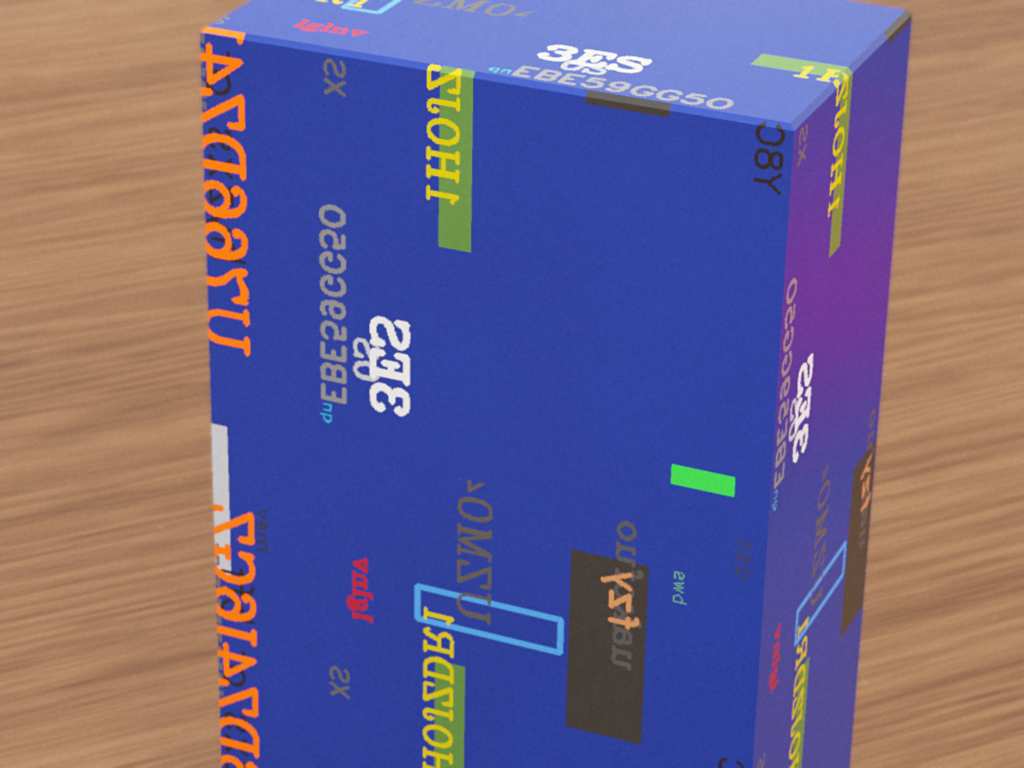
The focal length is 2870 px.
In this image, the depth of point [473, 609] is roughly 45.0 centimetres.
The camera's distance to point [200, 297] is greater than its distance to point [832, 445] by 29.5 centimetres.
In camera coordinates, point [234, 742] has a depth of 48.1 centimetres.
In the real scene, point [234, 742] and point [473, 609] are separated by 5.7 centimetres, point to point.
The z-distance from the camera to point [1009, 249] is 78.2 centimetres.
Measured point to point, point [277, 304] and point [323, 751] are 8.0 centimetres apart.
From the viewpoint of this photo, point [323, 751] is 47.4 centimetres away.
